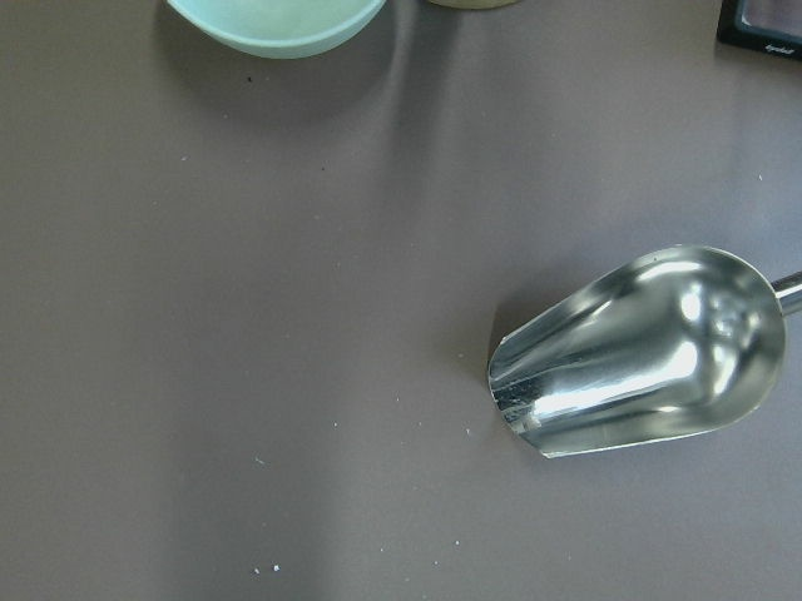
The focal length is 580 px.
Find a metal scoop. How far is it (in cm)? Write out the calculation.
Position in the image: (645, 352)
Endpoints: (633, 261), (662, 440)
Size in the image = sqrt((662 - 633)^2 + (440 - 261)^2) = 181 px
True size ≈ 9.9 cm
Distance from the camera = focal length * true size / size in the image = 580 * 9.9 / 181 = 31.7 cm
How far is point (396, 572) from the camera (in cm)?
32.4
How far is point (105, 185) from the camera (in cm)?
32.2
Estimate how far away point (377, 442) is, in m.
0.32
